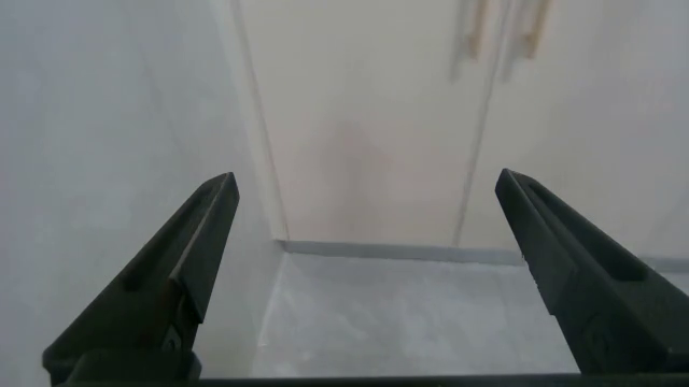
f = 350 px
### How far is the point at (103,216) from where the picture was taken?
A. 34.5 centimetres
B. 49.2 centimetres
A. 34.5 centimetres

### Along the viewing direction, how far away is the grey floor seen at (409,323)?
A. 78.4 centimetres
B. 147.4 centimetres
A. 78.4 centimetres

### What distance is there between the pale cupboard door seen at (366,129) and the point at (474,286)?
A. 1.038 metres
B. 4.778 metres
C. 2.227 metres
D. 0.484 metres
D. 0.484 metres

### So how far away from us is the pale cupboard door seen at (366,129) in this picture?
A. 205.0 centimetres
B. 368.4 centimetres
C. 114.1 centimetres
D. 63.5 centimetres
D. 63.5 centimetres

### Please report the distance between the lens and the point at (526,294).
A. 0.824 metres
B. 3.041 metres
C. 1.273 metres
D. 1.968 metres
A. 0.824 metres

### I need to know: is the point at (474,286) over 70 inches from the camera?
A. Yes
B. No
B. No

